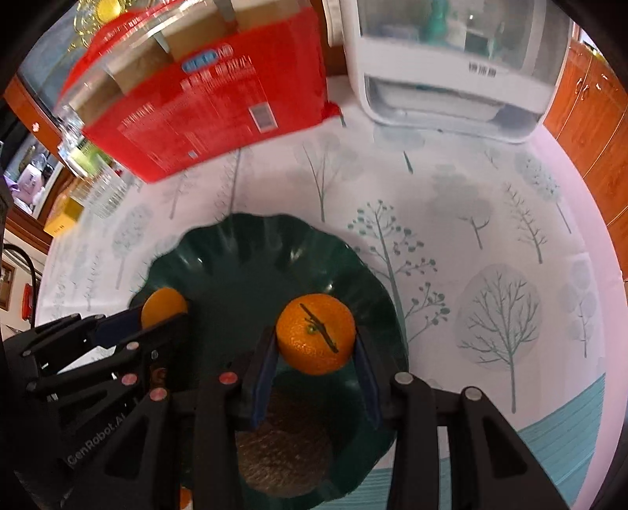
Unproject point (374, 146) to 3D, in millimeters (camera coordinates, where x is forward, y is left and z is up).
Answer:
(226, -64, 132)

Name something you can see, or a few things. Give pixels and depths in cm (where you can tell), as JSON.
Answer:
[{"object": "pale tablecloth", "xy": [490, 243], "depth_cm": 16.9}, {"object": "rough dark avocado", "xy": [284, 455], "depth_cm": 9.2}, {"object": "tangerine", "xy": [316, 334], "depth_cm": 10.0}, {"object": "white plastic cabinet", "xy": [451, 70]}]

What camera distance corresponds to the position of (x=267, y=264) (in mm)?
182

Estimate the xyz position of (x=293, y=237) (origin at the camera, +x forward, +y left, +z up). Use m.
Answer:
(0.176, 0.016, 0.024)

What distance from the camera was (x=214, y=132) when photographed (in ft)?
0.727

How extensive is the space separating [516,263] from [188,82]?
0.344 metres

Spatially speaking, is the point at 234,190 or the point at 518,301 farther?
the point at 234,190

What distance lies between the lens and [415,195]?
0.197 metres

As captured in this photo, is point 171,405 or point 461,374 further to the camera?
point 461,374

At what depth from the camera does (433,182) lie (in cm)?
19.9

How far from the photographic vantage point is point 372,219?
0.196m

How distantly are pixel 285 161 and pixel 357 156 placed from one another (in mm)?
77

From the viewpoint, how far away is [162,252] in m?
0.224

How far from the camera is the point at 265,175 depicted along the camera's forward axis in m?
0.235

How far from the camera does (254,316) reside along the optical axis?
17.4cm

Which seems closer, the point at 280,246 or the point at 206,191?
the point at 280,246

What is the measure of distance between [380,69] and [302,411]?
0.275 metres

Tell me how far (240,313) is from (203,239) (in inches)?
2.87
